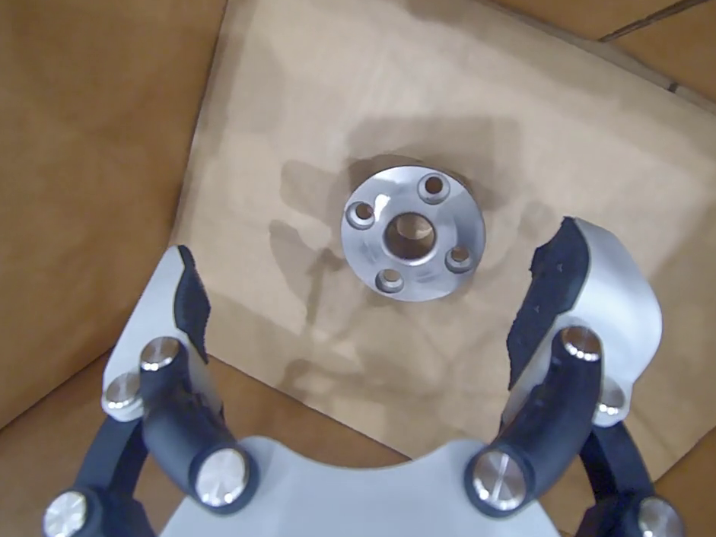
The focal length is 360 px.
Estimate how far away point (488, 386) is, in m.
0.175
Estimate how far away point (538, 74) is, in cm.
13.4
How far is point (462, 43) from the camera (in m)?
0.138
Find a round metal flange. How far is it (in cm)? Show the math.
Location: (413, 233)
Opposite edges: (342, 233), (485, 233)
Span in pixels = 485 - 342 = 143 px
Real span ≈ 5.7 cm
Distance = focal length · real span / span in pixels = 360 · 5.7 / 143 = 14.3 cm
